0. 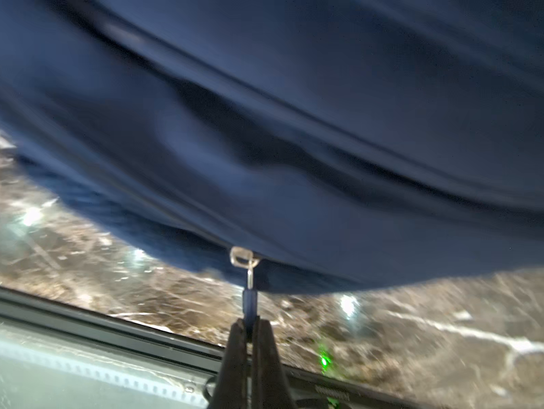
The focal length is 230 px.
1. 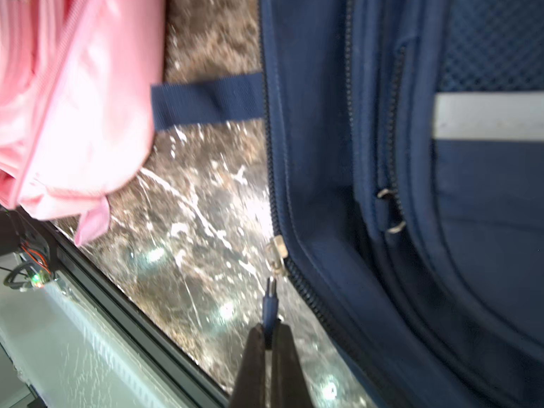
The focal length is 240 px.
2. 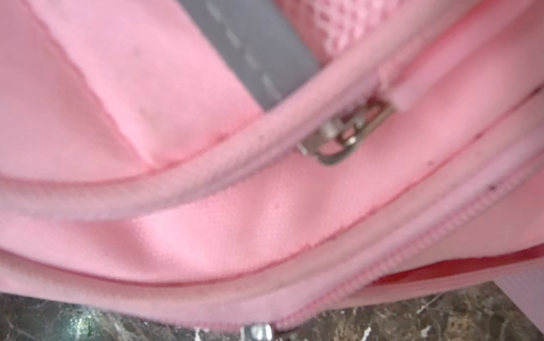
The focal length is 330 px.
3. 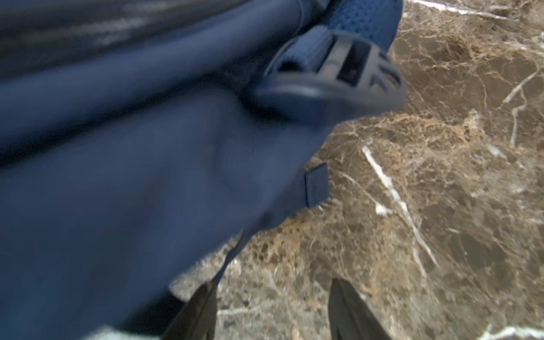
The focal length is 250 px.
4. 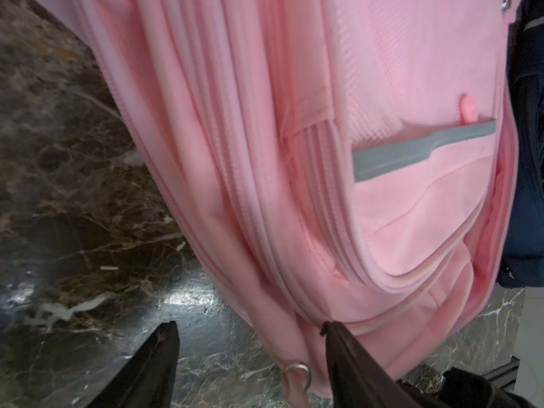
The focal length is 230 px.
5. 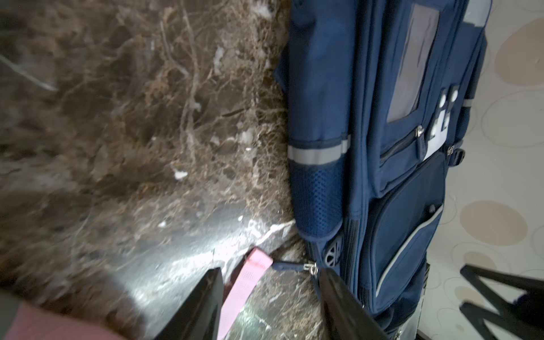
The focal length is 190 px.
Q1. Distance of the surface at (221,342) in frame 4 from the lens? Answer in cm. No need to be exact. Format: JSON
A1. {"answer_cm": 14}

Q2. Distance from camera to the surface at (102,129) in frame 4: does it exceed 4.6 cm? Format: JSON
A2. {"answer": true}

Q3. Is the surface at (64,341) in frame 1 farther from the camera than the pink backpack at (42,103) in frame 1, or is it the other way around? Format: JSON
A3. {"answer": "surface at (64,341) in frame 1"}

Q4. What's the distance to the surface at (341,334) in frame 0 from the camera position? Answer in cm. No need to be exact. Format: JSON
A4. {"answer_cm": 18}

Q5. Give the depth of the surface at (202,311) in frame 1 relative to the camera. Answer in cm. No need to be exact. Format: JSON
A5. {"answer_cm": 21}

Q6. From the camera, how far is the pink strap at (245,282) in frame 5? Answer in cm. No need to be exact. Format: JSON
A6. {"answer_cm": 16}

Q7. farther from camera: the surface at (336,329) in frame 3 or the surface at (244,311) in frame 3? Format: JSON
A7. {"answer": "surface at (244,311) in frame 3"}

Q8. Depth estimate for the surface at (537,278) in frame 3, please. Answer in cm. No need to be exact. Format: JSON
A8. {"answer_cm": 17}

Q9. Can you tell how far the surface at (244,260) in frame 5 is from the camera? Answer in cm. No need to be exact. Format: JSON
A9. {"answer_cm": 16}

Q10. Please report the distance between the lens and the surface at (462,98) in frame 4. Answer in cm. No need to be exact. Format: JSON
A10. {"answer_cm": 16}

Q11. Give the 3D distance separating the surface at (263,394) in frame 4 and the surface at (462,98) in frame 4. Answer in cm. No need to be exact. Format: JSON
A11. {"answer_cm": 23}

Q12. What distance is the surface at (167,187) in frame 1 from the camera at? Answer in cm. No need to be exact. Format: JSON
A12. {"answer_cm": 20}

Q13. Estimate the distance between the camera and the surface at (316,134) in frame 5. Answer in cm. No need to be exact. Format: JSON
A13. {"answer_cm": 13}

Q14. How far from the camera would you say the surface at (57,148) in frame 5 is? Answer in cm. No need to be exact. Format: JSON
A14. {"answer_cm": 9}

